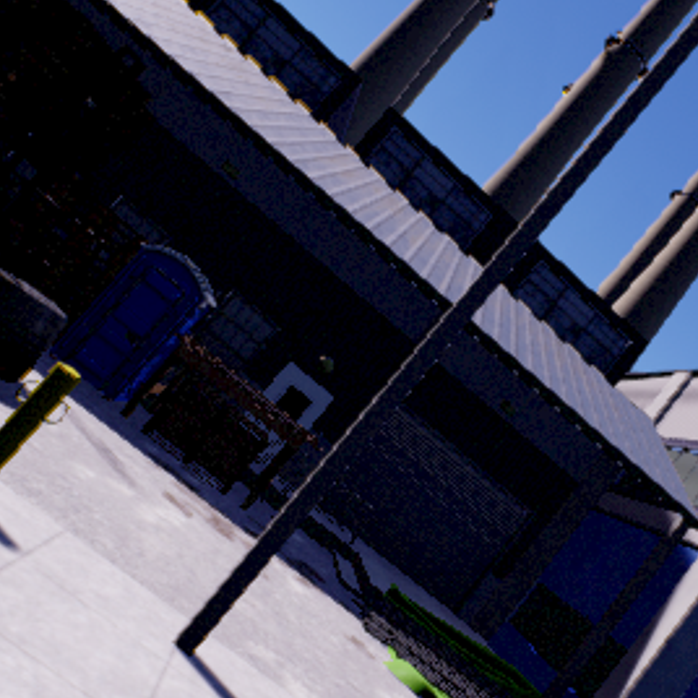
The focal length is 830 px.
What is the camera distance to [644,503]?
2028 centimetres

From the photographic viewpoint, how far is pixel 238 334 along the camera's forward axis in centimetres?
2236

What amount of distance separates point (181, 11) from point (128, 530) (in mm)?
15292

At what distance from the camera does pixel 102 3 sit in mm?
16283

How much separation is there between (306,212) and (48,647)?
59.1 ft

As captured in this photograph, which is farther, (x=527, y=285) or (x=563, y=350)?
(x=527, y=285)

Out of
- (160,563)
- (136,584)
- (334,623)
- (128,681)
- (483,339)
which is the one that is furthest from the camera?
(483,339)

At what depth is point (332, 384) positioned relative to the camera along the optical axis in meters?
22.3

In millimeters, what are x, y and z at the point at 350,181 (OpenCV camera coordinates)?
(194, -3686, 19176)

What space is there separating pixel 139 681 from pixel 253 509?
37.1ft

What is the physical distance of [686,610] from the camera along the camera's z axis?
14961 millimetres

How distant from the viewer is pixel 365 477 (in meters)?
22.4

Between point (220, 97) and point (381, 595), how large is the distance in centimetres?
995

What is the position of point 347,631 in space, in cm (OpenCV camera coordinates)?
(5, 435, 1258)

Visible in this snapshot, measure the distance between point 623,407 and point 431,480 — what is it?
219 inches

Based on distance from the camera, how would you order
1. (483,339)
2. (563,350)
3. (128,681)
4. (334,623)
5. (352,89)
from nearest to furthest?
(128,681) → (334,623) → (483,339) → (563,350) → (352,89)

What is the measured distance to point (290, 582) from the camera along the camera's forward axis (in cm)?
1296

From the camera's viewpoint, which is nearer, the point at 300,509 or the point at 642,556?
the point at 300,509

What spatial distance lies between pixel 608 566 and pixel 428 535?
5.09 metres

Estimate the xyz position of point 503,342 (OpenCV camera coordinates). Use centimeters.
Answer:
(329, -10, 1695)

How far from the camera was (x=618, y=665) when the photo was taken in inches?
616

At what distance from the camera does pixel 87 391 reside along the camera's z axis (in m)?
15.7
